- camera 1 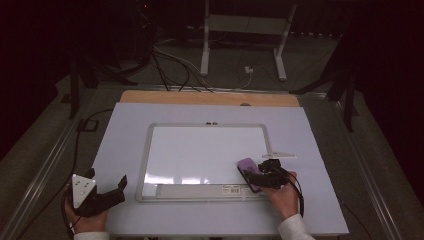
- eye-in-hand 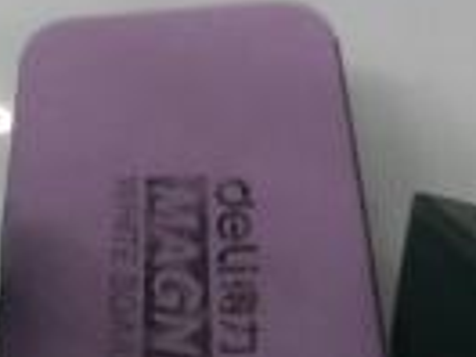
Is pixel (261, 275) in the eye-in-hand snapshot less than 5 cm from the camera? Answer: No.
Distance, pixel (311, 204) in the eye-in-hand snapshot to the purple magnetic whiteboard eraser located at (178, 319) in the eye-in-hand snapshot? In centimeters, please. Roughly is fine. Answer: 2
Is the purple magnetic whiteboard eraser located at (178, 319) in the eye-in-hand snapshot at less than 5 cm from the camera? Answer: No.
